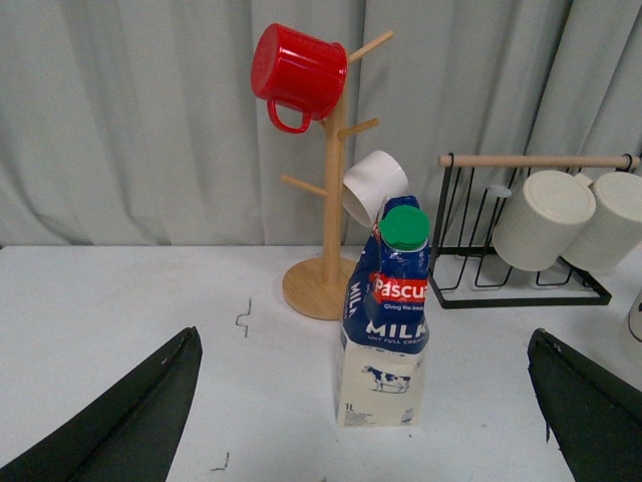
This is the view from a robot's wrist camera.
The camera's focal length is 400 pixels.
1. Rotate this image 180 degrees: would the cup then appear lower than the green cap seen at <404, 226>?
Yes.
2. Which of the cup or the green cap seen at <404, 226> would a right-to-left scan of the image pass over second?
The cup.
